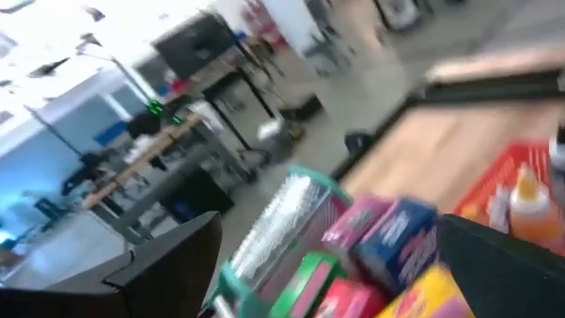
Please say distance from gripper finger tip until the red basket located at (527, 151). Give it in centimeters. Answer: The distance from the fingertips to the red basket is 35.5 cm.
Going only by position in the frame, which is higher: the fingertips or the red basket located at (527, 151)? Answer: The red basket located at (527, 151) is higher in the frame.
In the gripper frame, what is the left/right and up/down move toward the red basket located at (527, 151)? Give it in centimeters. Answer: Aligning the claw with the red basket located at (527, 151) in the tool frame takes 25.3 cm to the right and 4.3 cm down.
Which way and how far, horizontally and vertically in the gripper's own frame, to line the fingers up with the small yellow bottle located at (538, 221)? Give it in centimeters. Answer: The sideways and vertical offset from the gripper's axis to the small yellow bottle located at (538, 221) is 18.1 cm to the right and 6.6 cm down.
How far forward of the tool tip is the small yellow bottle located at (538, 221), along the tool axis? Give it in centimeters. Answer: The gripper's remaining advance to be level with the small yellow bottle located at (538, 221) is 12.2 cm.
